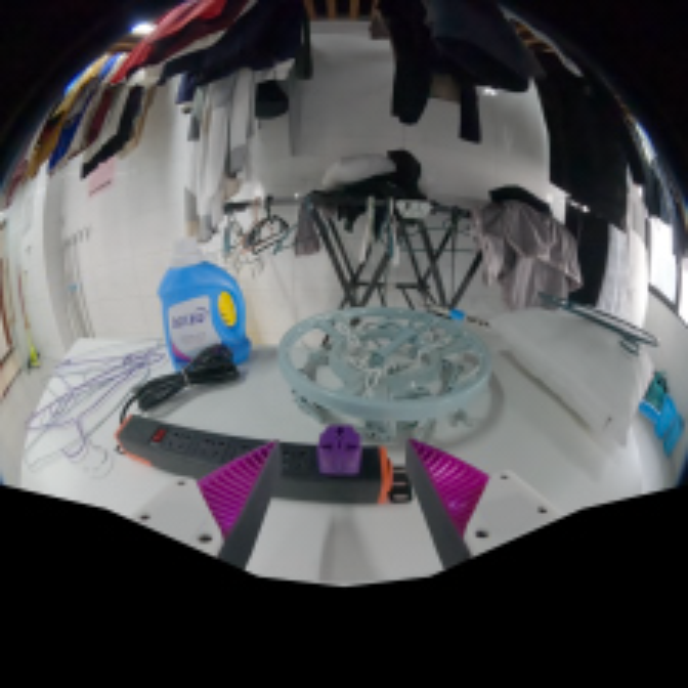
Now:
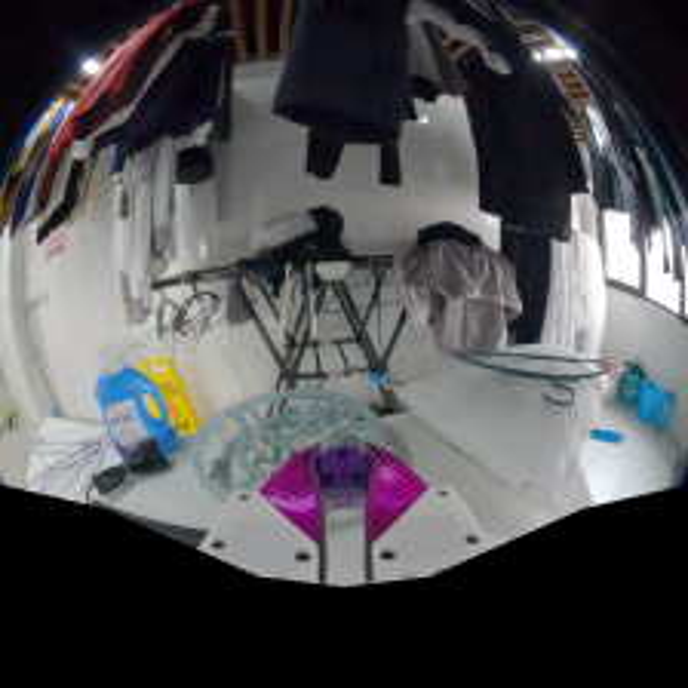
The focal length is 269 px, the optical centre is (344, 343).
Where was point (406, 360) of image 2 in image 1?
hidden
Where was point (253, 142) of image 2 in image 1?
[327, 87]
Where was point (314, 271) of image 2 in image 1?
[395, 207]
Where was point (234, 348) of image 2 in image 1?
[294, 282]
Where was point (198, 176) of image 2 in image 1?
[272, 110]
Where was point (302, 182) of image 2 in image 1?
[380, 127]
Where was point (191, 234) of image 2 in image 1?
[260, 165]
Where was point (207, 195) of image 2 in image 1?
[279, 129]
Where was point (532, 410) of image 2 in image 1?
[611, 352]
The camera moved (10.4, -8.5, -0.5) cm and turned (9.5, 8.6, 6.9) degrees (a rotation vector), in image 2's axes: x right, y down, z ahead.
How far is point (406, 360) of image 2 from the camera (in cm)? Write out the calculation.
Match in image 1: hidden, so can't triangulate
Estimated depth ≈ 186.4 cm
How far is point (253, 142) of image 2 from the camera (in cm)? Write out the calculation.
Match in image 1: (327, 87)
Lens distortion: too large to triangulate
Estimated depth ≈ 111.3 cm
